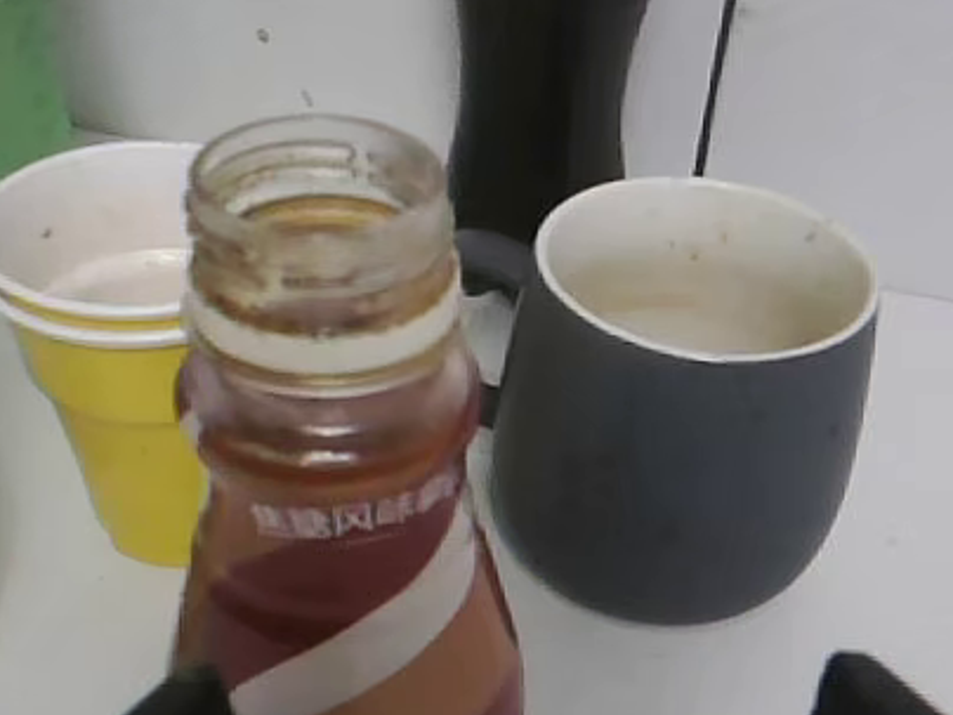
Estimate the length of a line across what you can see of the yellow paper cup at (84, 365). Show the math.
Actual size: about 7.8 cm
Edge pixels: (80, 150), (87, 490)
Size in pixels = sqrt((87 - 80)^2 + (490 - 150)^2) = 340 px
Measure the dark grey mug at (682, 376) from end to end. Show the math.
Actual size: about 10.6 cm
Edge pixels: (658, 181), (713, 618)
Size in pixels = sqrt((713 - 658)^2 + (618 - 181)^2) = 440 px
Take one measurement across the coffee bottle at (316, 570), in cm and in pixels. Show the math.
Actual size: about 4.0 cm
Edge pixels: (186, 590), (485, 546)
Size in pixels = sqrt((485 - 186)^2 + (590 - 546)^2) = 302 px
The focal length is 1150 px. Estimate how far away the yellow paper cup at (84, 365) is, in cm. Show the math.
Distance from the camera = focal length * actual size / size in pixels = 1150 * 7.8 / 340 = 26.4 cm
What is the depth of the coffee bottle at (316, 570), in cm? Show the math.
Distance from the camera = focal length * actual size / size in pixels = 1150 * 4.0 / 302 = 15.2 cm
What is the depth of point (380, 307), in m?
0.12
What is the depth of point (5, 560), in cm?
28.8
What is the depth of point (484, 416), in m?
0.32
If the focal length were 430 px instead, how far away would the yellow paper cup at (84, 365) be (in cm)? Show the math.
Distance from the camera = focal length * actual size / size in pixels = 430 * 7.8 / 340 = 9.9 cm
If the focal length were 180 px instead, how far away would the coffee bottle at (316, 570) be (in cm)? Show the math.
Distance from the camera = focal length * actual size / size in pixels = 180 * 4.0 / 302 = 2.4 cm
